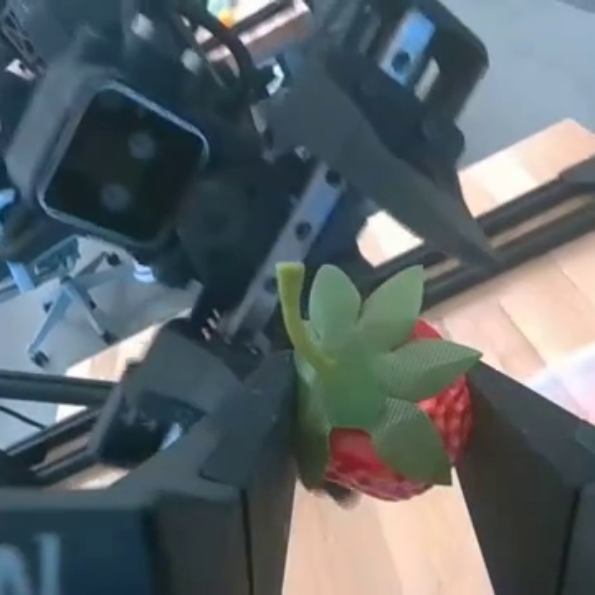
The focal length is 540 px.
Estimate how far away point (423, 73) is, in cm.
17.8
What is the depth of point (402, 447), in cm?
8.7
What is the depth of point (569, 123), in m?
0.64
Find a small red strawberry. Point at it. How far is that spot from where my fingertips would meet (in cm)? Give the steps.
Where the fingertips would meet: at (376, 390), depth ≈ 10.9 cm
Small red strawberry: at (384, 395), depth ≈ 8.9 cm
Forward = object depth − fingertip depth = 8.9 − 10.9 = -2.0 cm
Right of the fingertips ≈ -0.1 cm
Down from the fingertips ≈ -0.2 cm
Total distance = √(forward² + right² + down²) = √((-2.0)² + (-0.1)² + (-0.2)²) = 2.0 cm
